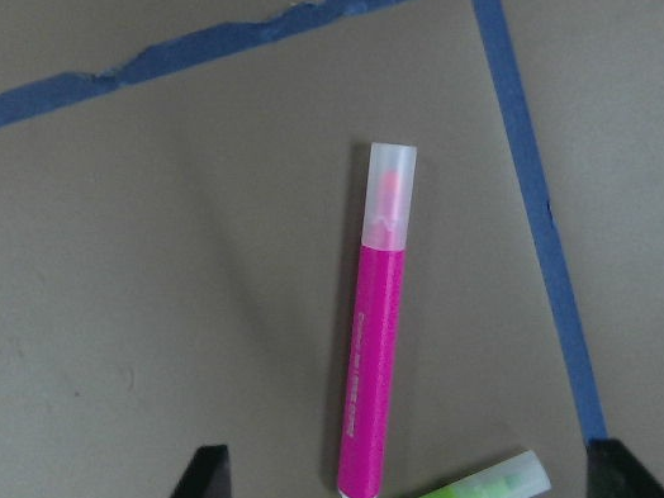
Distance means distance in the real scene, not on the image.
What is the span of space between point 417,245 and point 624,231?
78 mm

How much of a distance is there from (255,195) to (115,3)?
0.07 meters

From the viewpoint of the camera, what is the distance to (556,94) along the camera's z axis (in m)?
0.20

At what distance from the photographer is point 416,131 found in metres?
0.20

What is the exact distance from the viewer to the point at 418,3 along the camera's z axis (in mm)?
193

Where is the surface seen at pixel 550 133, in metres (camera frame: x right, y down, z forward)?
(0.077, -0.041, 0.204)

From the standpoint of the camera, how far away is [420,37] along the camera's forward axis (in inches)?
7.67

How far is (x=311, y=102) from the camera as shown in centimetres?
19.6

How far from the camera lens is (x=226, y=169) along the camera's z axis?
19.8 centimetres

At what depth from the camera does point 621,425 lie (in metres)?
0.23

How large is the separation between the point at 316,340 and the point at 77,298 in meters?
0.08

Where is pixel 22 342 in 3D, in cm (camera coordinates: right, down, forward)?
(-10.5, 3.2, 20.5)

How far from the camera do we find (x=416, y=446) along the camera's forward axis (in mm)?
224

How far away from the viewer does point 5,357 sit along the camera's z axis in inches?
8.08

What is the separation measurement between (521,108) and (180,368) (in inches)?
5.91

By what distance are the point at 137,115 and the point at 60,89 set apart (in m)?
0.03

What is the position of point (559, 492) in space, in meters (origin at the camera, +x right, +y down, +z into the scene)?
(0.091, 0.098, 0.233)

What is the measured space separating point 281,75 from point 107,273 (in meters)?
0.09

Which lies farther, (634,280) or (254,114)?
(634,280)

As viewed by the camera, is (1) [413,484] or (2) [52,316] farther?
(1) [413,484]
